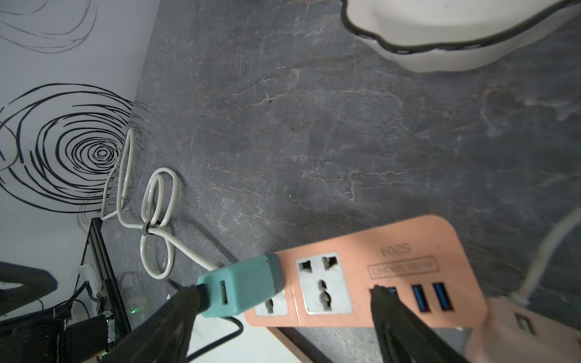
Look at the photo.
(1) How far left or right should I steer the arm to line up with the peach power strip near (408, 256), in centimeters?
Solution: It's 6.5 cm right.
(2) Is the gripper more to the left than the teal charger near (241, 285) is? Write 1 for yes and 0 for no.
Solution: 0
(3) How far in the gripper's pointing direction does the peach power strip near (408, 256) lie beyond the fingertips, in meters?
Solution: 0.018 m from the fingertips.
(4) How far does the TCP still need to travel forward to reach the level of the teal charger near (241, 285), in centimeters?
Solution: 2.0 cm along the approach axis.
